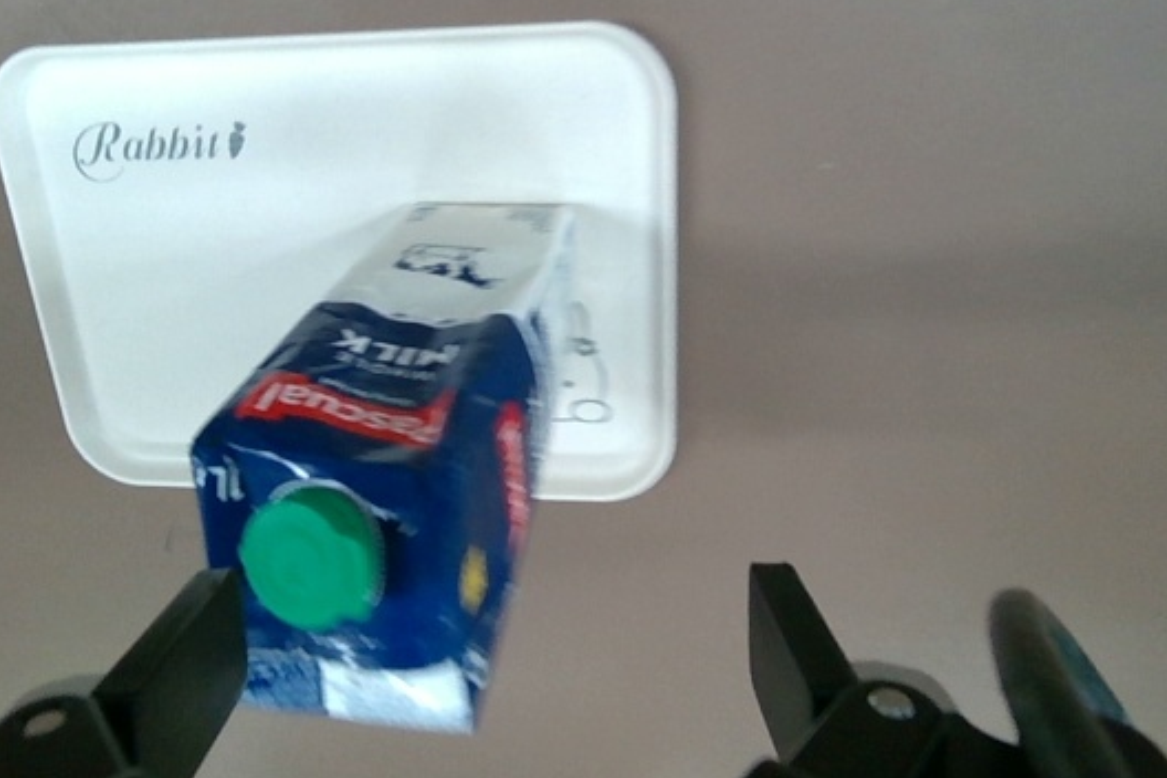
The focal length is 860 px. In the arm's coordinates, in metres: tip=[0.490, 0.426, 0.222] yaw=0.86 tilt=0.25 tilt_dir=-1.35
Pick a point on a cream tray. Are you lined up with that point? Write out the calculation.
Cream tray: at (286, 177)
Spot straight below the gripper: (600, 247)
Offset right in the image ≈ -0.141 m
Offset up in the image ≈ 0.029 m
Image right, in the arm's axes = (cos(yaw), sin(yaw)) = (cos(0.86), sin(0.86)) = (0.652, 0.758)
Image up, in the arm's axes = (-sin(yaw), cos(yaw)) = (-0.758, 0.652)
Move = offset right × image right + offset up × image up = -0.141 × (0.652, 0.758) + 0.029 × (-0.758, 0.652) = (-0.114, -0.088) m
Target = tip + move = (0.490, 0.426) + (-0.114, -0.088) = (0.376, 0.338) m
Distance to move = √((-0.114)² + (-0.088)²) = 0.144 m
Lined up (within 0.02 m)? 0.144 ≥ 0.02, so no
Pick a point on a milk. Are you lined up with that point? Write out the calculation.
Milk: at (396, 467)
Spot straight below the gripper: (600, 247)
Offset right in the image ≈ -0.029 m
Offset up in the image ≈ 0.006 m, after correcting for the viewing angle (in raw pixels, the point is below the landing spot)
Image right, in the arm's axes = (cos(yaw), sin(yaw)) = (cos(0.86), sin(0.86)) = (0.652, 0.758)
Image up, in the arm's axes = (-sin(yaw), cos(yaw)) = (-0.758, 0.652)
Move = offset right × image right + offset up × image up = -0.029 × (0.652, 0.758) + 0.006 × (-0.758, 0.652) = (-0.023, -0.018) m
Target = tip + move = (0.490, 0.426) + (-0.023, -0.018) = (0.467, 0.408) m
Distance to move = √((-0.023)² + (-0.018)²) = 0.029 m
Lined up (within 0.02 m)? 0.029 ≥ 0.02, so no
